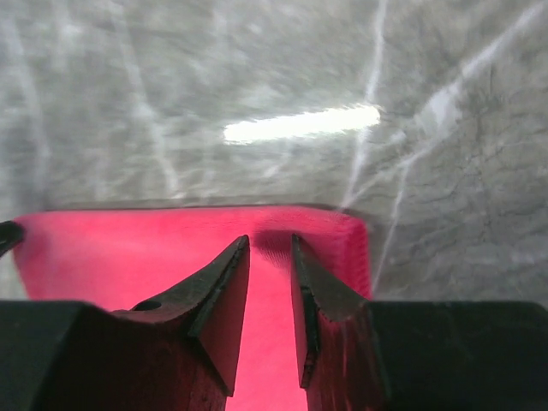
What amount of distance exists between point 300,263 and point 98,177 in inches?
6.89

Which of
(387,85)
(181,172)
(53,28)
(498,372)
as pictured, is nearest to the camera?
(498,372)

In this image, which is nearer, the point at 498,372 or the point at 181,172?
the point at 498,372

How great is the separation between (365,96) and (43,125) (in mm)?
231

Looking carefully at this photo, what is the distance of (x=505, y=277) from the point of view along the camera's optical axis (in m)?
0.124

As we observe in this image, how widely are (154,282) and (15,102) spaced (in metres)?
0.179

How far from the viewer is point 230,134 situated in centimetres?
16.7

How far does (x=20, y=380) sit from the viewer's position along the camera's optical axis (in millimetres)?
30

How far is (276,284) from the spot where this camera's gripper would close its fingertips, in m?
0.027

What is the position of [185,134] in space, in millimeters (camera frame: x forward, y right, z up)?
(181, -51, 37)

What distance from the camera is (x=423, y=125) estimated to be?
126 mm

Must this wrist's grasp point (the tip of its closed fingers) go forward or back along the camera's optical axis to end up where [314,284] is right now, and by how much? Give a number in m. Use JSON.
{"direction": "back", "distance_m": 0.058}

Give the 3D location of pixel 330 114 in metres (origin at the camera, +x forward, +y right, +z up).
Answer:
(0.142, 0.021, 0.038)

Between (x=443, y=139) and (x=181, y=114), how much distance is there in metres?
0.128

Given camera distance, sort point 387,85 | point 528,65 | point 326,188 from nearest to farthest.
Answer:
point 528,65 → point 387,85 → point 326,188

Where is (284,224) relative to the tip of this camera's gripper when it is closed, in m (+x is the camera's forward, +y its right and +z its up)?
(0.002, 0.007, 0.009)

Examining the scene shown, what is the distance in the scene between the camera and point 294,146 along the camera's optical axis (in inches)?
6.01

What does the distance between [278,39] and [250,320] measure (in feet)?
0.454

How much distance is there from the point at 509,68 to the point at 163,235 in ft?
0.575

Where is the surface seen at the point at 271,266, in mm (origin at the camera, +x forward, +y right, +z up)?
(161, -4, -30)

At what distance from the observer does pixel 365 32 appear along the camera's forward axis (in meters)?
0.129

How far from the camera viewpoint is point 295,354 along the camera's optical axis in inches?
6.63

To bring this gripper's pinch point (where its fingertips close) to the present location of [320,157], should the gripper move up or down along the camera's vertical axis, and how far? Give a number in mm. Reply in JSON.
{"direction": "up", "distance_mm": 39}

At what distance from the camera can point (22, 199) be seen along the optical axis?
276mm

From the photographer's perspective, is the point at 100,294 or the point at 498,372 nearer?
the point at 498,372

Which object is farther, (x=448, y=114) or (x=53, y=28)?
(x=53, y=28)

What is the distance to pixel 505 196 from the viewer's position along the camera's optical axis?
11.9 centimetres
